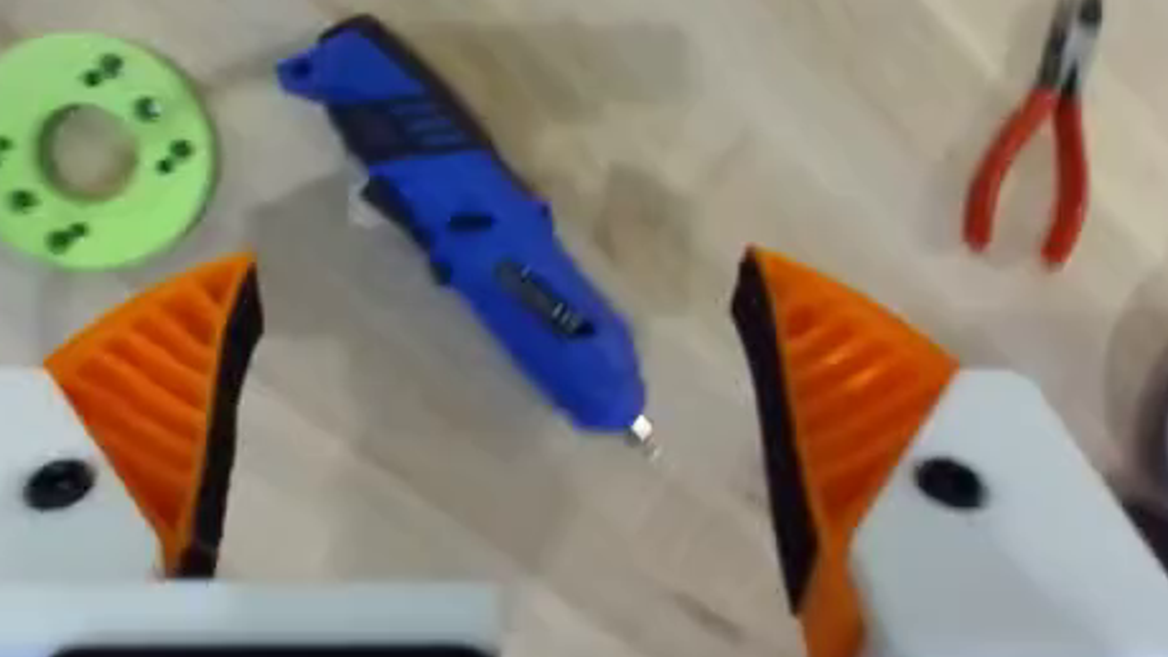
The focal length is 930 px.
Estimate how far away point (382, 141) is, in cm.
35.1
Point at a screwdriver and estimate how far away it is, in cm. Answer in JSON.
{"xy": [469, 253], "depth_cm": 36.1}
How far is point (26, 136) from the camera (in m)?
0.34
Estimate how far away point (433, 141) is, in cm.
35.5
